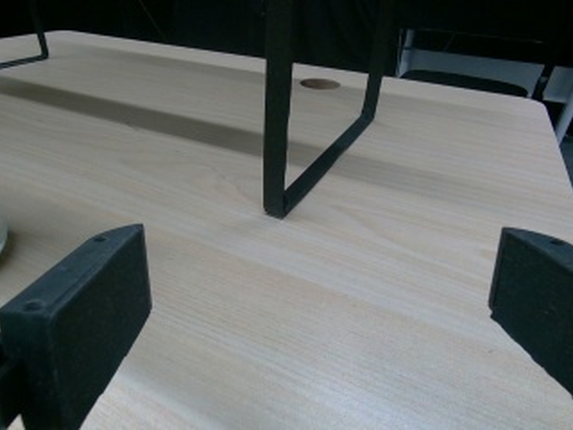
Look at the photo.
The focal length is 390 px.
[INFO] the spot at pixel (493, 106) depth from viewpoint: 33.8 cm
[INFO] the spot at pixel (375, 111) camera range: 28.7 cm
[INFO] depth to the spot at pixel (305, 156): 23.3 cm
[INFO] distance camera to the spot at pixel (2, 251): 14.8 cm
[INFO] sensor-to-spot at pixel (550, 230) distance: 18.0 cm
